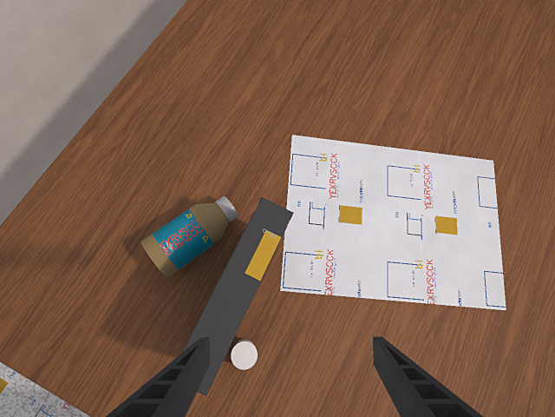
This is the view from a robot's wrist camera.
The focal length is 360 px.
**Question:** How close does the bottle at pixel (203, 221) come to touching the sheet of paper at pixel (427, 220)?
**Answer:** 6.4 centimeters

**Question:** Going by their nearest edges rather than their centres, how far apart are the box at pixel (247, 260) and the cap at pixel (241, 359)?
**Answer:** 0.8 centimeters

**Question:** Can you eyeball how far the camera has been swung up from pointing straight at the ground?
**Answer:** 16°

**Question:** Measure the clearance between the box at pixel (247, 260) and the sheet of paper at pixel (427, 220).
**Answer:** 0.9 centimeters

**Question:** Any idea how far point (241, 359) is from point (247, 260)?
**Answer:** 14.4 centimeters

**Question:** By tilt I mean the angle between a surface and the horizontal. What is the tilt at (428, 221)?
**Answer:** 0°

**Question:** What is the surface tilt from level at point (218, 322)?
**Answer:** 0°

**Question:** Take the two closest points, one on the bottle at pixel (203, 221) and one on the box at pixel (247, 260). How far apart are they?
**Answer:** 2.1 centimeters

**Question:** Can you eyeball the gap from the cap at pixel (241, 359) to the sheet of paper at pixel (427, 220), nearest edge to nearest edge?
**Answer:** 6.8 centimeters

